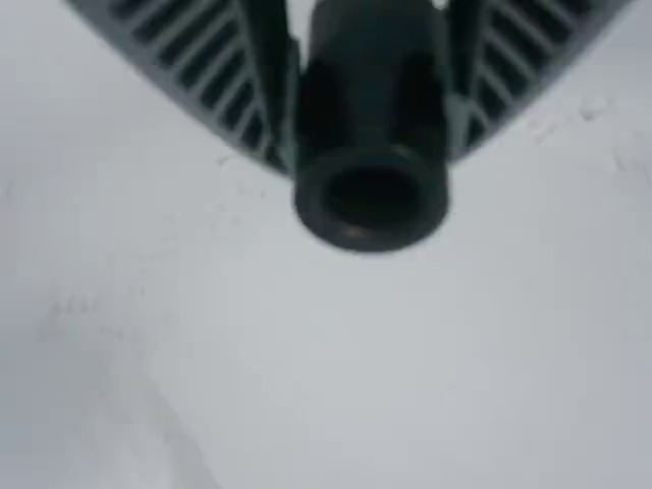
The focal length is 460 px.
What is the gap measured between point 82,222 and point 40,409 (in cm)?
12.7

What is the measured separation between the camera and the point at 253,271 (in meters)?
0.248

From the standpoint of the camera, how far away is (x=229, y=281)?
9.83 inches

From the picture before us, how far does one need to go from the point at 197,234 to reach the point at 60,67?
0.314ft

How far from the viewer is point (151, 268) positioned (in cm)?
24.5

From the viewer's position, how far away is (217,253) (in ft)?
0.797

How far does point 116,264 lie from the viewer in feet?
0.797

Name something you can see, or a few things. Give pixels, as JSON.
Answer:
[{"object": "black sleeve", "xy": [372, 172]}]

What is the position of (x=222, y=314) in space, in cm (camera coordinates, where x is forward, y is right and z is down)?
(25.7, -5.4, 4.3)

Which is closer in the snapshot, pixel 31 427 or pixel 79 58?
pixel 79 58

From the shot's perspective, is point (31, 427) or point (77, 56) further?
point (31, 427)

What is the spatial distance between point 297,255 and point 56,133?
0.128 m

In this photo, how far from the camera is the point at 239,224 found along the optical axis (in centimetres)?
23.7

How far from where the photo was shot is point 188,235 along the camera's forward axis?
0.239 m

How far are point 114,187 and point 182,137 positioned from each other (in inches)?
1.71

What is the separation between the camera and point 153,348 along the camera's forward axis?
0.264m

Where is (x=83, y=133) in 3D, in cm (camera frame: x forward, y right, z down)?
(21.6, -11.0, -4.8)
